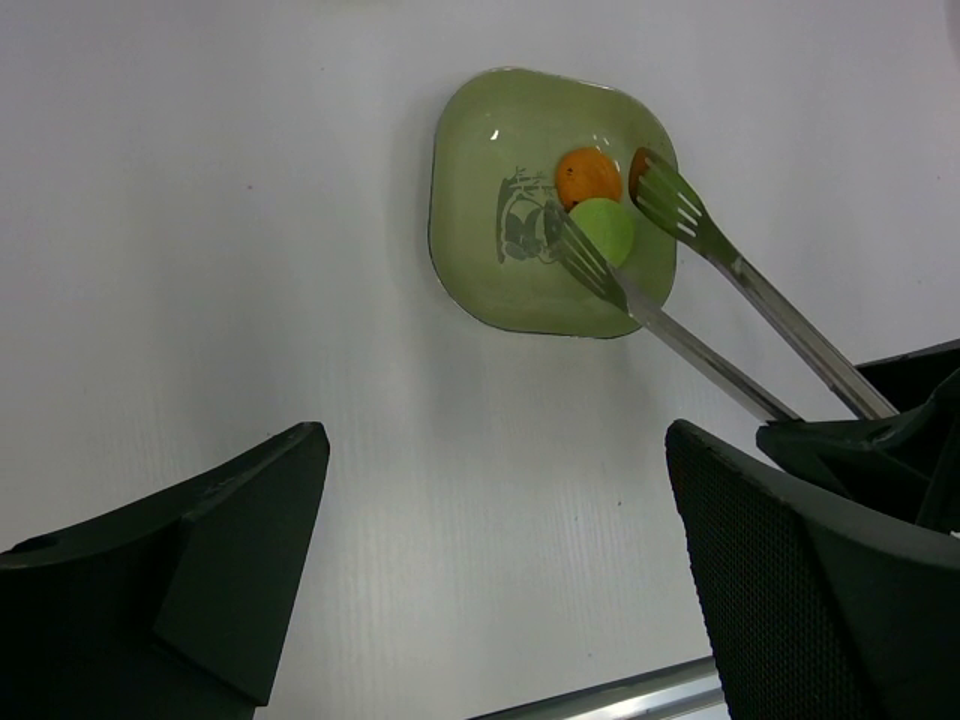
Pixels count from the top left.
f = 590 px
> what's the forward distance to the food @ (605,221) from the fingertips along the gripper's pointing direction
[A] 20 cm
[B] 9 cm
[A] 20 cm
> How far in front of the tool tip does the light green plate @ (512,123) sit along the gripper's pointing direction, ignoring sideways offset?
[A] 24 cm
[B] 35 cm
[A] 24 cm
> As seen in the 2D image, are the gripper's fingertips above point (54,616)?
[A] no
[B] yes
[B] yes
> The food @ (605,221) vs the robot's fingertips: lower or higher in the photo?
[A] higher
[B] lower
[A] higher
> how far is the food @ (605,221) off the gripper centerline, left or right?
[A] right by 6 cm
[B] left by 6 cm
[A] right by 6 cm
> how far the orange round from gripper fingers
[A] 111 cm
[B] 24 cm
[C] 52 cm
[B] 24 cm
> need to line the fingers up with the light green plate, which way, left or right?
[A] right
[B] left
[A] right
